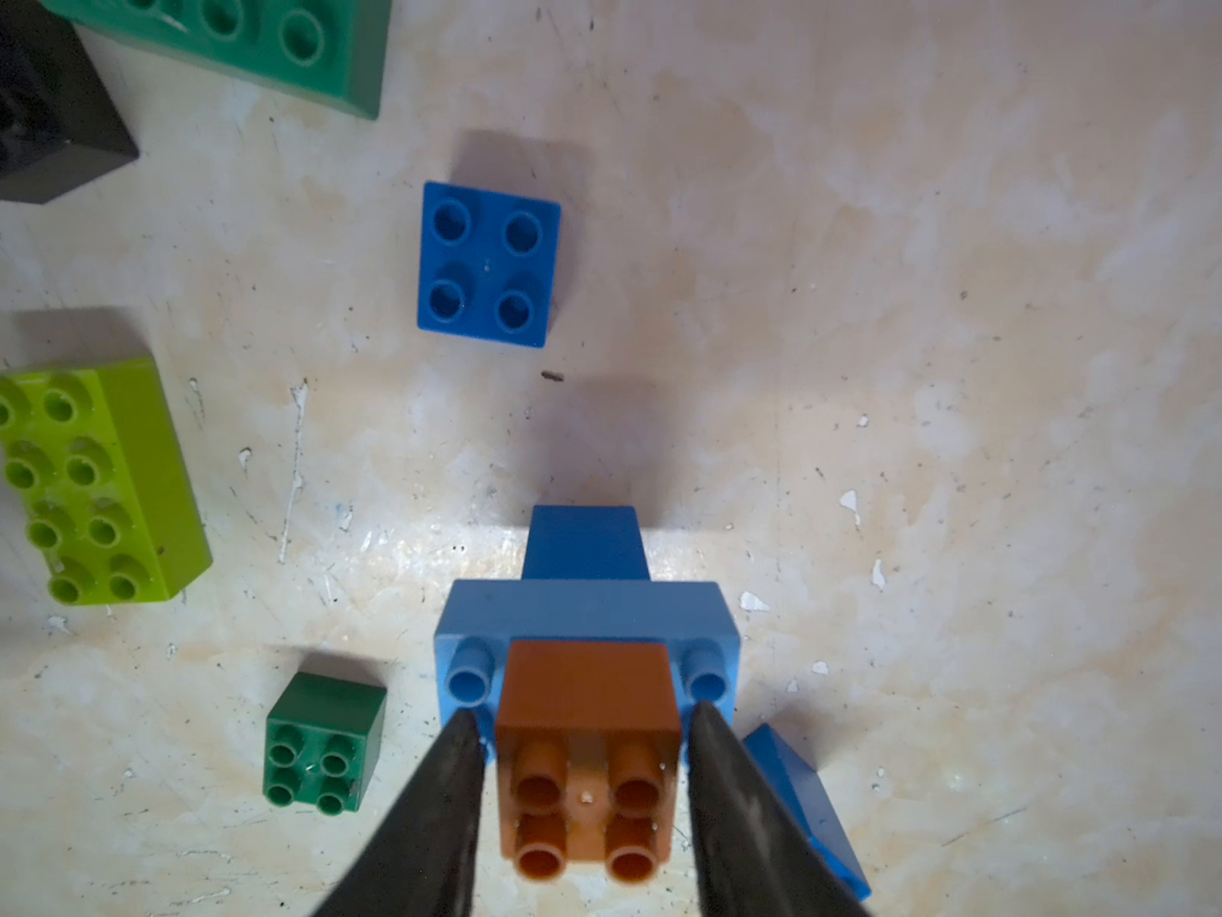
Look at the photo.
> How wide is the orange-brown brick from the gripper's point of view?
0.029m.
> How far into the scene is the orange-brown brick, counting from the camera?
0.090m.
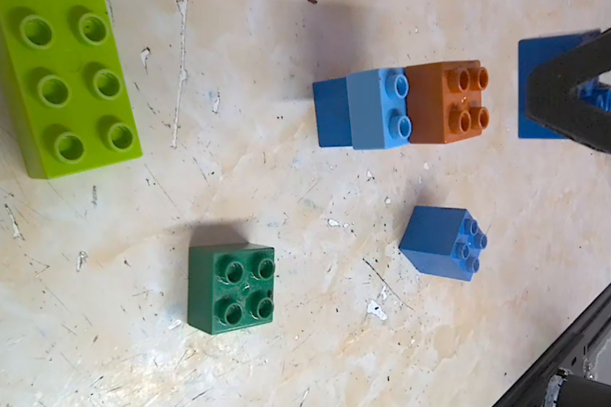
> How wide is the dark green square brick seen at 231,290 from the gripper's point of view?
0.036m.
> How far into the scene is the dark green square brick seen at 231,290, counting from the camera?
0.199m.
